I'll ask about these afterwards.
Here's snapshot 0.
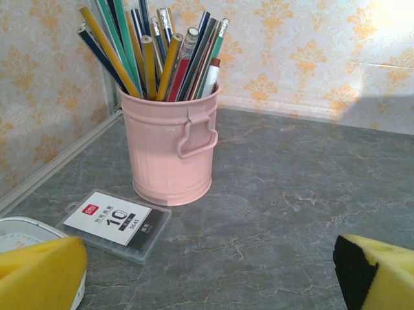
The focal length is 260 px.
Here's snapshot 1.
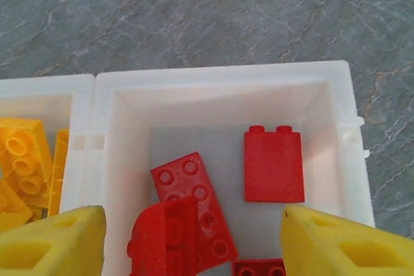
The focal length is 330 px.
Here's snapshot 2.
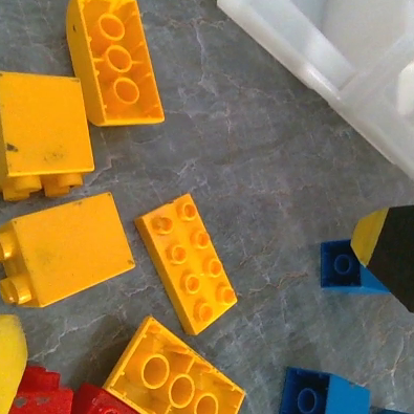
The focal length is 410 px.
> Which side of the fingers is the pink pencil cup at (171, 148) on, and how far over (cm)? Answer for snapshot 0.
Just about 3.2 cm to the left.
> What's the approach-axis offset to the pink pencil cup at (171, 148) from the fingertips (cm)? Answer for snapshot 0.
I'd say 13.6 cm.
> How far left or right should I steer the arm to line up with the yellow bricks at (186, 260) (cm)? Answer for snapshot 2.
Something like 1.8 cm to the left.
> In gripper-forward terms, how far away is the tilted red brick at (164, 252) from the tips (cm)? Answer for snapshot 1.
3.3 cm from the fingertips.
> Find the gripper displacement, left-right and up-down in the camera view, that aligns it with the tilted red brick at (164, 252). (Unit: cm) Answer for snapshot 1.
The offset is 1.3 cm to the left and 5.4 cm down.
